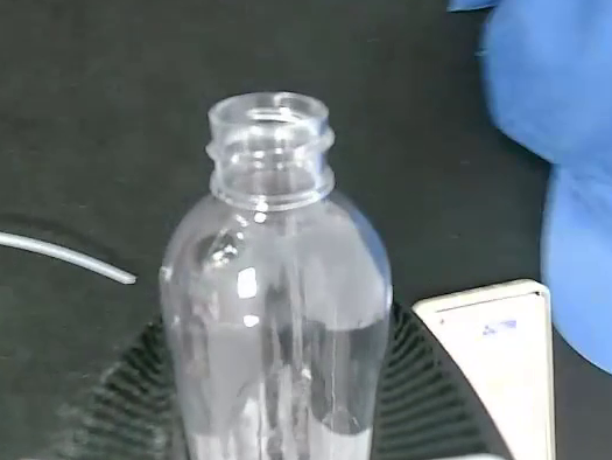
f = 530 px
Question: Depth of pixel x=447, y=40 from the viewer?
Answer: around 25 centimetres

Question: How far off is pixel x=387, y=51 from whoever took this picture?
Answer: around 25 centimetres

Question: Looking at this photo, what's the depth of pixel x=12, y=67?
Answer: around 21 centimetres

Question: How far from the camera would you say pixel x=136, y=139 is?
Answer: around 22 centimetres

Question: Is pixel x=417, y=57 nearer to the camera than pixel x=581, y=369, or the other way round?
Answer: pixel x=417, y=57

